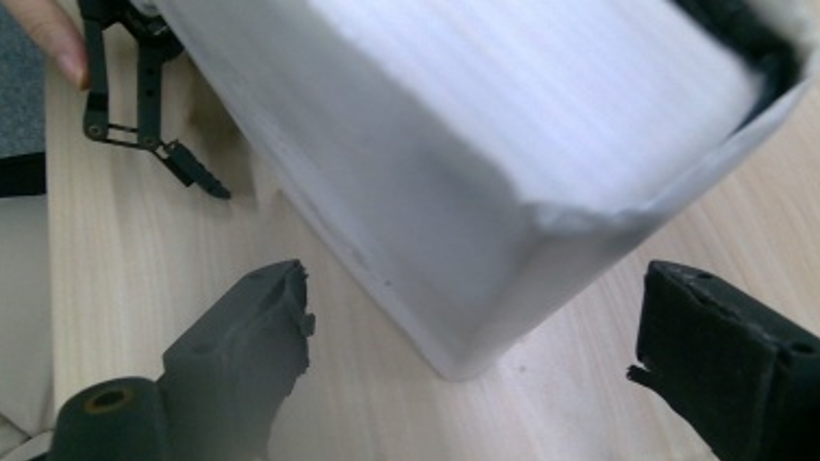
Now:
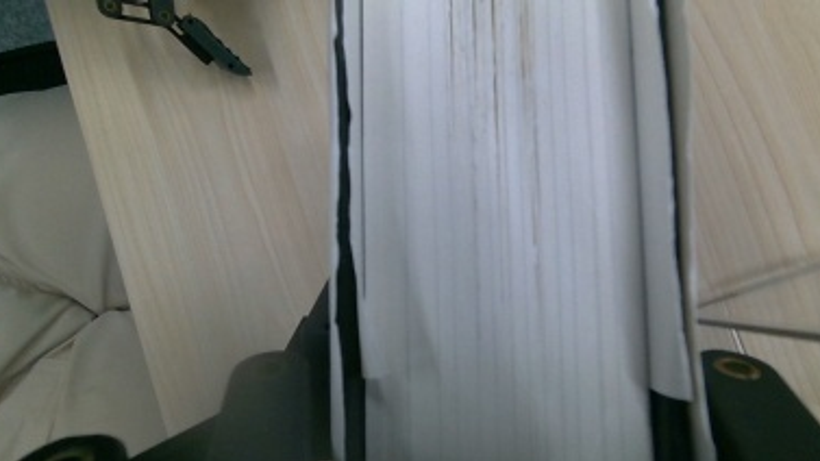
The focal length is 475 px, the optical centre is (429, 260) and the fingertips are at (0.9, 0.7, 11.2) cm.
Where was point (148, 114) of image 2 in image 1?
[122, 230]
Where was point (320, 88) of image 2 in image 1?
[299, 215]
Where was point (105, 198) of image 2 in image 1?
[55, 316]
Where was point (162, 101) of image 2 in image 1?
[138, 218]
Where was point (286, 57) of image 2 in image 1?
[268, 184]
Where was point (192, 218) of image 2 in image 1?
[144, 341]
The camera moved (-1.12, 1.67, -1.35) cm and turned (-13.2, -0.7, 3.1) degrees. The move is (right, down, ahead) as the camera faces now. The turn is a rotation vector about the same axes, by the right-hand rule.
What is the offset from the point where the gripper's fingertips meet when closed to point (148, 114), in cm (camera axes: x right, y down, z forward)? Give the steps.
Match in image 1: (122, 230)
Lens distortion: small
Without the rotation = (122, 230) rotated by (13.2, 0.7, -3.1) degrees = (114, 135)
Disparity in x = 114 − 148 = -34 px
Pixels from centre = 114 − 429 = -315 px
Depth = (focal length × move right − pixels from centre × move ahead) / disparity = (475 × (-1.12) − (-315) × (-1.35)) / (-34) = (-532 − 425.25) / (-34) = -957.25 / (-34) = 28.2 cm
Right of the camera ≈ -16.9 cm
Down from the camera ≈ -8.8 cm
Offset = (right, down, depth) − fingertips = (-16.9, -8.8, 28.2) − (0.9, 0.7, 11.2) = (-17.8, -9.5, 17.0) cm
Between the fingers? no
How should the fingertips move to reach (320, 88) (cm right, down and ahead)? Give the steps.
Match in image 1: (299, 215)
Lens distortion: small
Without the rotation = (299, 215) rotated by (13.2, 0.7, -3.1) degrees = (294, 108)
Disparity in x = 294 − 320 = -26 px
Pixels from centre = 294 − 429 = -135 px
Depth = (focal length × move right − pixels from centre × move ahead) / disparity = (475 × (-1.12) − (-135) × (-1.35)) / (-26) = (-532 − 182.25) / (-26) = -714.25 / (-26) = 27.5 cm
Right of the camera = (x − centre x) × depth / focal length = (320 − 429) × 27.5 / 475 = -6.3 cm
Down from the camera = (y − centre y) × depth / focal length = (88 − 260) × 27.5 / 475 = -10.0 cm
Offset = (right, down, depth) − fingertips = (-6.3, -10.0, 27.5) − (0.9, 0.7, 11.2) = (-7.2, -10.7, 16.3) cm
Between the fingers? no
